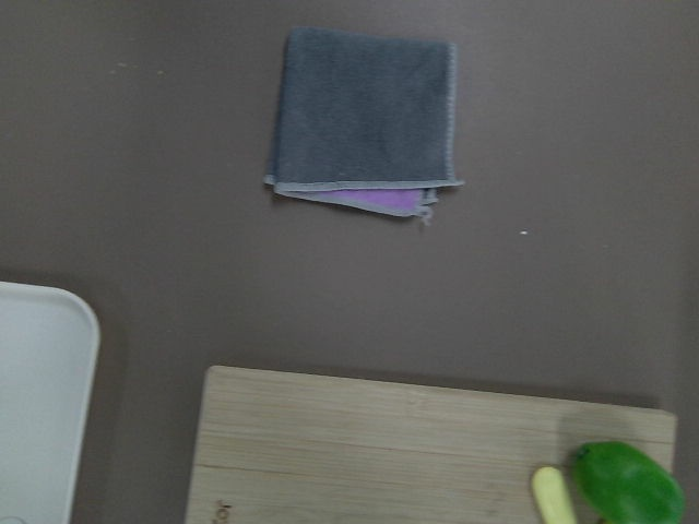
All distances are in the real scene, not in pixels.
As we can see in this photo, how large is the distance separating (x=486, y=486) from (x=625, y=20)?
1.188 feet

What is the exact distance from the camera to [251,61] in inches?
14.53

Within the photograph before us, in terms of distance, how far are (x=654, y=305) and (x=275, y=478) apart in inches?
11.77

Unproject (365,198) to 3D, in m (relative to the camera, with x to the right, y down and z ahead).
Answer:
(0.010, -0.044, 0.359)

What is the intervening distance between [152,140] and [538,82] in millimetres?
288

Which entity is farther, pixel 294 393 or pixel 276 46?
pixel 276 46

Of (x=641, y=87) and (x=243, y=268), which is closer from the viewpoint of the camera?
(x=243, y=268)

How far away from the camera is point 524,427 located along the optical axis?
34.6 centimetres

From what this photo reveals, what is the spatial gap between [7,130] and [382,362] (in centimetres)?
31.3

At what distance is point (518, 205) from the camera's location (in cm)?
37.3

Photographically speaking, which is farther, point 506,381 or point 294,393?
point 506,381

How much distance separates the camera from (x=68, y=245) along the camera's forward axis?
35.3 cm

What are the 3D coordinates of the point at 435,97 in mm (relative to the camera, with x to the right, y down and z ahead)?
(61, -118, 366)

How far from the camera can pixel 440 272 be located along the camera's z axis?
366mm

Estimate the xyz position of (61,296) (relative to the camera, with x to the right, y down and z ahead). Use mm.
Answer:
(-197, 25, 344)

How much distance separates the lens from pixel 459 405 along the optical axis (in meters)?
0.34

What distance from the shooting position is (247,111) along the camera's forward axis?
36.6 centimetres

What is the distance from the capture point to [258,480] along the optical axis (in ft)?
1.10

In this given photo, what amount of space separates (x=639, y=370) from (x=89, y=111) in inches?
17.31

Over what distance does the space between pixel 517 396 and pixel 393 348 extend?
0.09m

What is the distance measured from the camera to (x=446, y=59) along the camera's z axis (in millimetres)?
367
